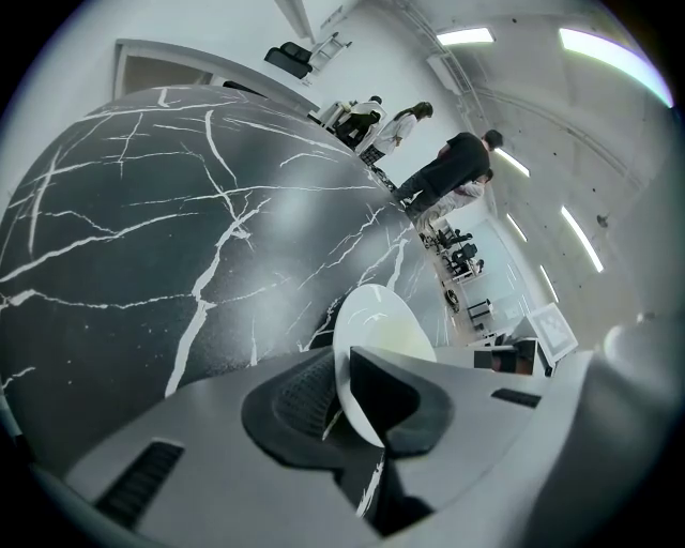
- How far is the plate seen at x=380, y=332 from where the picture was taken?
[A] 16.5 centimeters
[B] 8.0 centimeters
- [A]
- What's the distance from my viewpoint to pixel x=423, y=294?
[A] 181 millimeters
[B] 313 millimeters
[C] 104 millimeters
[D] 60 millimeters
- [B]
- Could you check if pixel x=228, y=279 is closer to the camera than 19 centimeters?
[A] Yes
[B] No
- [A]
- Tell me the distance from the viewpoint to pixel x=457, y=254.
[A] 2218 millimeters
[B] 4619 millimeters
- [B]
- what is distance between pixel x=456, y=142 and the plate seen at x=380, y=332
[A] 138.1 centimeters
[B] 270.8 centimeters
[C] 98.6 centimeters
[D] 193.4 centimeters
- [D]
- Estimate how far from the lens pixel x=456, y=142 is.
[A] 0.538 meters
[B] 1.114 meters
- [B]
